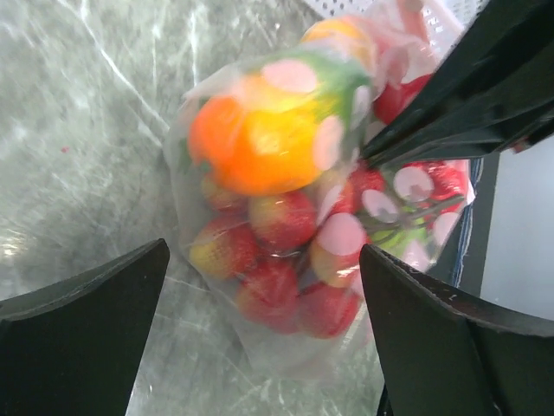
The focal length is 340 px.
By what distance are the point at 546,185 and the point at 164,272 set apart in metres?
0.694

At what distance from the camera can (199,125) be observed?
149mm

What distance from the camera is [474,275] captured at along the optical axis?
16.33 inches

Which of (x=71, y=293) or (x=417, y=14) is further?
(x=417, y=14)

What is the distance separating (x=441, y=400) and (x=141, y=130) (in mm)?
211

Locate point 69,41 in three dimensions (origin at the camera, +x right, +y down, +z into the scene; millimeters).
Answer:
(-124, -102, 201)

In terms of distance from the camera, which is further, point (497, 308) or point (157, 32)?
point (157, 32)

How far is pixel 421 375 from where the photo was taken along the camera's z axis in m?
0.087

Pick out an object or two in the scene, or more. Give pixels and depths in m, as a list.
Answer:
- fake food (260, 147): 0.143 m

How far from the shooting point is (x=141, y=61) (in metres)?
0.224

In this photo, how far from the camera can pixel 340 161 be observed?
185 millimetres

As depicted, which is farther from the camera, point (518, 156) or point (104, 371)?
point (518, 156)

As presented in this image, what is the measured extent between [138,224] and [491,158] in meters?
0.488

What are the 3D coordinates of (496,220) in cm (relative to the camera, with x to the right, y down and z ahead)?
(31.3, 1.5, 47.6)

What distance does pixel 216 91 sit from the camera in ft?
0.488

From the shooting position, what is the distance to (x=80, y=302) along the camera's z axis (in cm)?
8.5

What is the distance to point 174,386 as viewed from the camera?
8.18 inches

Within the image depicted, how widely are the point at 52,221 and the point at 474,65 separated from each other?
23.7cm
